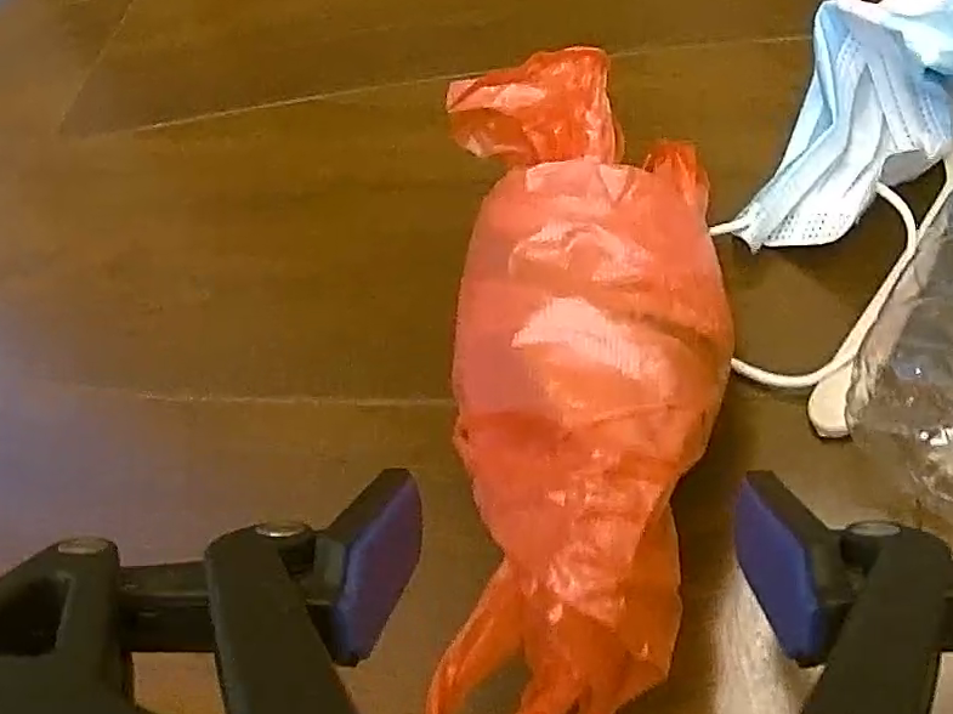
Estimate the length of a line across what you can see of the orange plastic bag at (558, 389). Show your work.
Real size ≈ 6.1 cm
Endpoints: (454, 386), (721, 395)
Size in pixels = √((721 - 454)² + (395 - 386)²) = 267 px
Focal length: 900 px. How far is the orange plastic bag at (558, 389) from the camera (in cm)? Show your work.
Depth = focal length · real size / size in pixels = 900 · 6.1 / 267 = 20.6 cm
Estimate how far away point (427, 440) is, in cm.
25.2
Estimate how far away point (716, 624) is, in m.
0.20
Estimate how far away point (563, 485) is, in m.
0.18
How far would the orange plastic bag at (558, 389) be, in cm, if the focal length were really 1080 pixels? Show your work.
Depth = focal length · real size / size in pixels = 1080 · 6.1 / 267 = 24.7 cm
